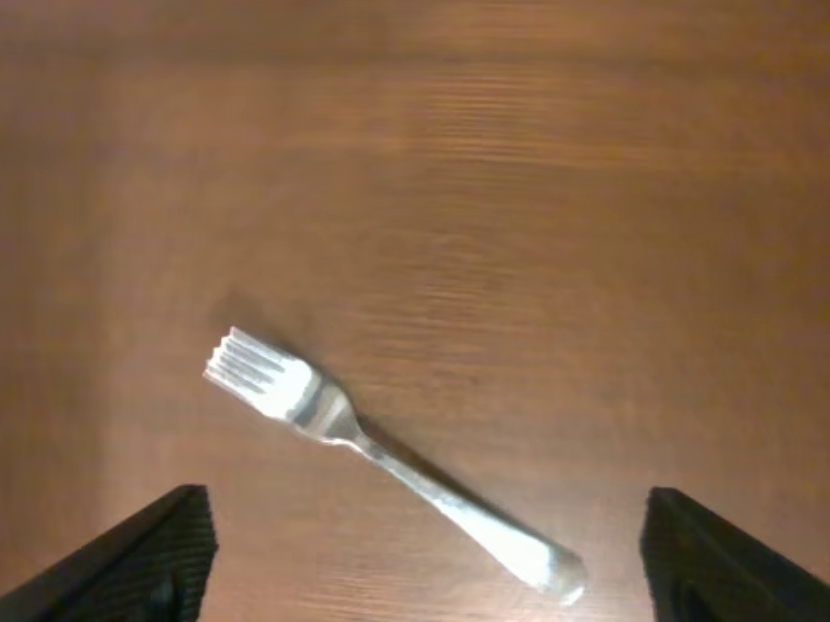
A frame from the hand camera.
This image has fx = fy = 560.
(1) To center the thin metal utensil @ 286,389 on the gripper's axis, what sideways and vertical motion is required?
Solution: 62 mm left; 66 mm down
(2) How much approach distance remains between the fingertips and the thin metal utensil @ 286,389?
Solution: roughly 141 mm
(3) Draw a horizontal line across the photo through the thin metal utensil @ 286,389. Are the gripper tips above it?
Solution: no
